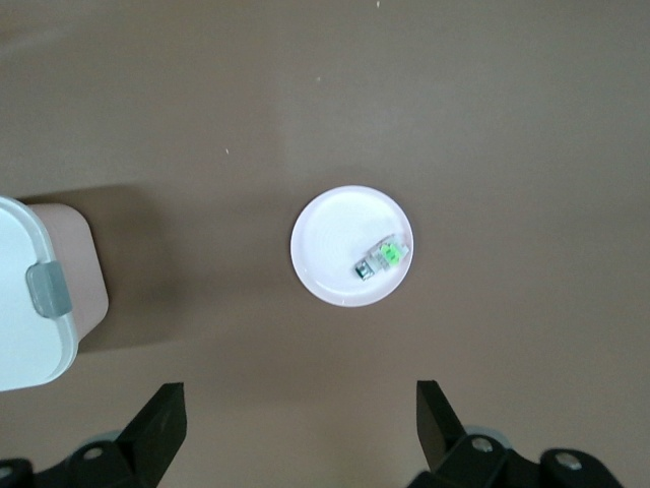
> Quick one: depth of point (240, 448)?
approximately 27 inches
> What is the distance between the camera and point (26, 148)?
approximately 23 inches
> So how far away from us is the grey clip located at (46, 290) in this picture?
approximately 18 inches
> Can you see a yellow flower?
no
